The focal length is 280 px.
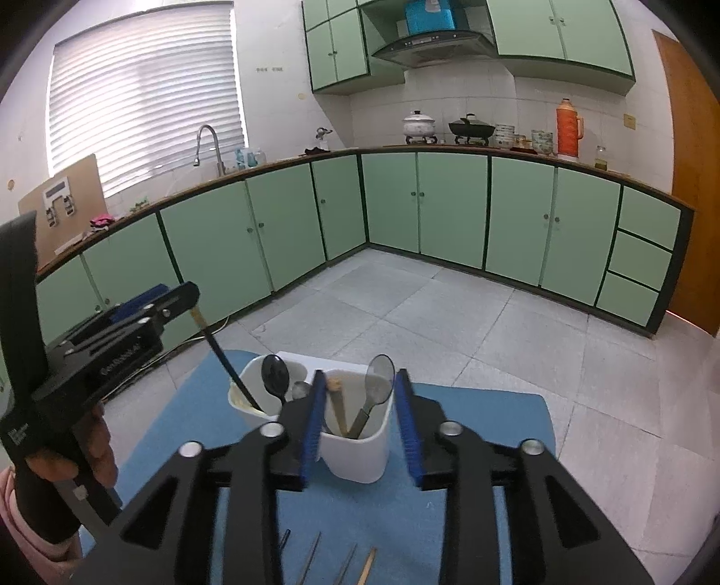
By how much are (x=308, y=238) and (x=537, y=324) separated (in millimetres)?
1453

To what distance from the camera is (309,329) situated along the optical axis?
1.392 meters

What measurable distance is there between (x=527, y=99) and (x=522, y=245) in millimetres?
1088

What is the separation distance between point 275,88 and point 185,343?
198.3cm

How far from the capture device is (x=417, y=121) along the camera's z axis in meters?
1.564

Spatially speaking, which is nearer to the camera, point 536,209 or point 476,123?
point 536,209

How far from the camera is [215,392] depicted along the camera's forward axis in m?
0.403

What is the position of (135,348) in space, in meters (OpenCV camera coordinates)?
(-0.112, 0.021, 0.103)

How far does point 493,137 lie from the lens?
1387 mm

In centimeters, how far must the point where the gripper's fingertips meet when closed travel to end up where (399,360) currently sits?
104.9

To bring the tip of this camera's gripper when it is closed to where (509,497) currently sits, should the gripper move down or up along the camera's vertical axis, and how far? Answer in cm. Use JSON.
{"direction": "down", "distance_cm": 2.6}

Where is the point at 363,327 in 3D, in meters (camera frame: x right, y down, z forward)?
(0.019, 0.103, 1.362)

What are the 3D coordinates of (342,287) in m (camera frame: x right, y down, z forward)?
(-0.108, -0.119, 1.718)

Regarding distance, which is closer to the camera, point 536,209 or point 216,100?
point 536,209

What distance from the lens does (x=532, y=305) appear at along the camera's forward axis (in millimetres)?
1342

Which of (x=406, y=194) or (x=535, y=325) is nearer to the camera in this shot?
(x=535, y=325)

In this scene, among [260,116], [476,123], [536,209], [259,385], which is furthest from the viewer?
[260,116]

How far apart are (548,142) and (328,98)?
1.923m

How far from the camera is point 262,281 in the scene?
1.556 m

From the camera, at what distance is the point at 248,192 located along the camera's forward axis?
1303mm

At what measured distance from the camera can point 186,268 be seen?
119.9 centimetres

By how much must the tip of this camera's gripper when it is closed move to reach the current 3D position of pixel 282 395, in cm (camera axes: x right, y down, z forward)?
(-8.1, 5.5, 13.7)

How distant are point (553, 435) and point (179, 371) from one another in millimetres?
1511

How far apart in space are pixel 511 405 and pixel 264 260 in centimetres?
147.8

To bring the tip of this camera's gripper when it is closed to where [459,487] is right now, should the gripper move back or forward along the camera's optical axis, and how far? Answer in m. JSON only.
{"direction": "back", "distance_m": 0.070}

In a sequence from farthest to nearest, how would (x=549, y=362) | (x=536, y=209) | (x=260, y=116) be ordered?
(x=260, y=116)
(x=536, y=209)
(x=549, y=362)

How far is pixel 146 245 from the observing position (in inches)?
39.52
